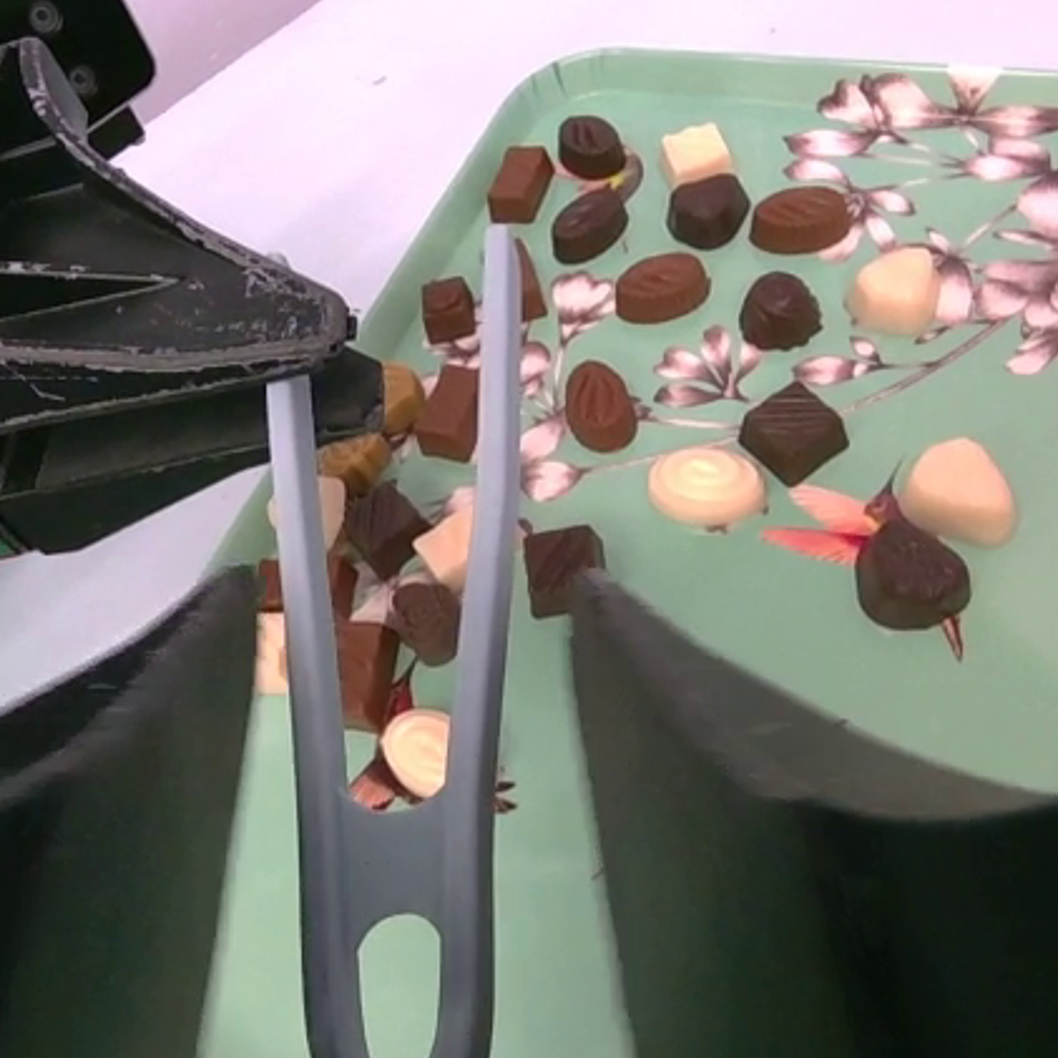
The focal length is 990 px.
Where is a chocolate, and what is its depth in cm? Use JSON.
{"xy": [795, 436], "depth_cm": 32.1}
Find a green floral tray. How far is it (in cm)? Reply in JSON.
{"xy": [1056, 192], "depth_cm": 35.9}
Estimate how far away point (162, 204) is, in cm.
18.3
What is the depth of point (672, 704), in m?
0.093
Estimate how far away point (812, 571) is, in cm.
31.0
